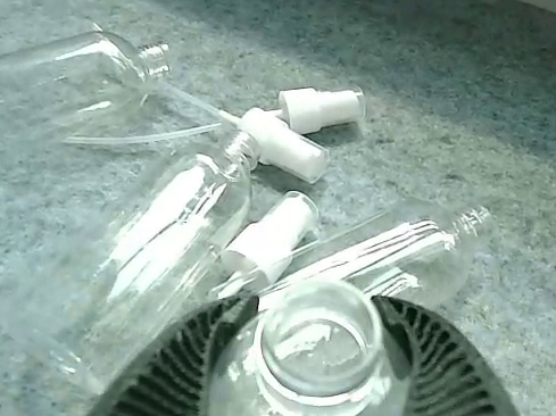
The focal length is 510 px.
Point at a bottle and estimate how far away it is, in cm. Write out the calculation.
Pixel: (115, 286)
Endpoints: (41, 355), (256, 161)
Size in the image = sqrt((256 - 41)**2 + (355 - 161)**2) = 290 px
Actual size ~ 10.8 cm
Depth = focal length * actual size / size in the image = 510 * 10.8 / 290 = 19.0 cm
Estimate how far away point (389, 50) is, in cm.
32.7
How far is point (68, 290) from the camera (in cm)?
19.4
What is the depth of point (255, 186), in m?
0.240
